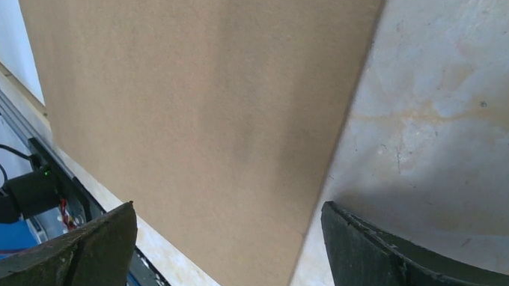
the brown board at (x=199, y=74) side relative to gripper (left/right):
Left
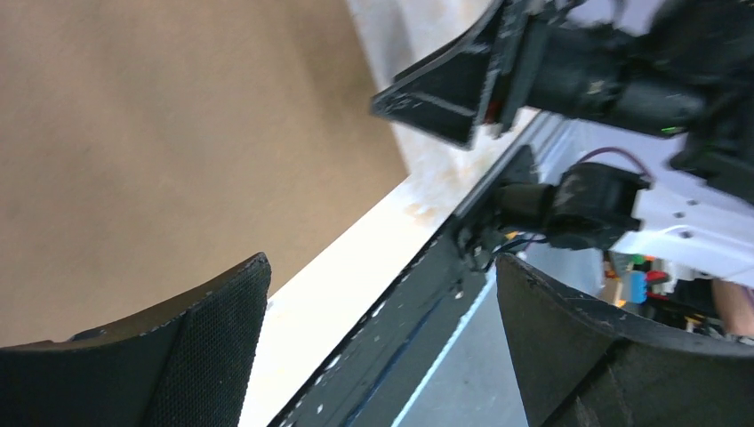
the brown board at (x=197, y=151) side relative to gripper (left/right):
Left
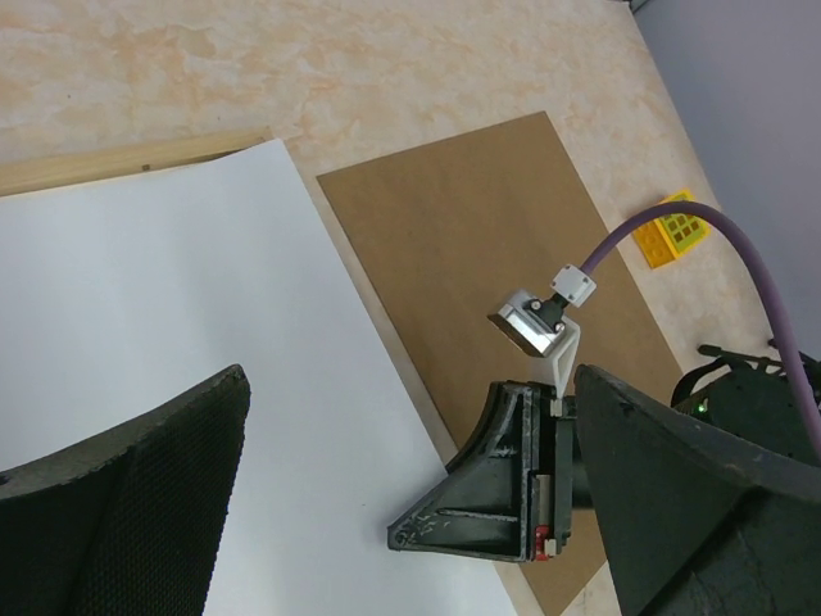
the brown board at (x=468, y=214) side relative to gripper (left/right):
Right
